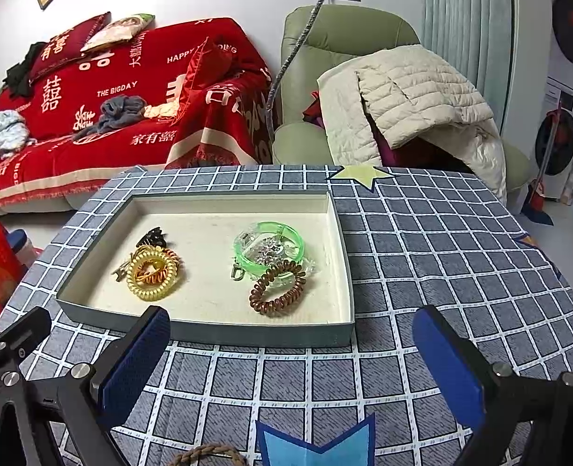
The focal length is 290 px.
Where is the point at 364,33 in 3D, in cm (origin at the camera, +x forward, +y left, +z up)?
(110.7, -37.2, 95.8)

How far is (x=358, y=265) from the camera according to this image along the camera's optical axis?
1.025 ft

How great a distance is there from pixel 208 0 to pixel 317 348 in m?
1.98

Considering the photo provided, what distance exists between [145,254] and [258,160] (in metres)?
0.78

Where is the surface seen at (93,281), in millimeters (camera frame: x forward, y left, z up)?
(286, 230, -59)

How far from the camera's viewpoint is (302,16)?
1.06 m

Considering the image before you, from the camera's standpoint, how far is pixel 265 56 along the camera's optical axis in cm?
153.2

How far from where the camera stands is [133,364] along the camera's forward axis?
0.07 m

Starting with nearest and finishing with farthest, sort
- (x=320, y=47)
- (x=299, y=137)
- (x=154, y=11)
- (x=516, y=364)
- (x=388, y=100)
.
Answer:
(x=516, y=364) → (x=388, y=100) → (x=299, y=137) → (x=320, y=47) → (x=154, y=11)

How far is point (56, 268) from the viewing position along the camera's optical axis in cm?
30.4

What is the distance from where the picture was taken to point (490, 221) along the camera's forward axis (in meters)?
0.38

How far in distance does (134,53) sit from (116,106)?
1.509ft

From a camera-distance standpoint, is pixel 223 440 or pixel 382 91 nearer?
pixel 223 440

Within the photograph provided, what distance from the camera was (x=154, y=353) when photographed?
84 mm

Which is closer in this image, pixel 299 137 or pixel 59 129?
pixel 299 137

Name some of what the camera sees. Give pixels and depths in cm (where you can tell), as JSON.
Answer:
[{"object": "green bangle", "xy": [270, 245]}, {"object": "black clip", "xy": [153, 237], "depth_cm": 32.7}, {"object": "shallow grey tray", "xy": [204, 331], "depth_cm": 22.0}, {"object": "yellow coil band", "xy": [154, 273]}, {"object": "brown coil band", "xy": [277, 287]}]

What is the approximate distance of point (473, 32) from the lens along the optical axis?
34.70 inches

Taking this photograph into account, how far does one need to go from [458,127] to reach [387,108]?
0.697ft
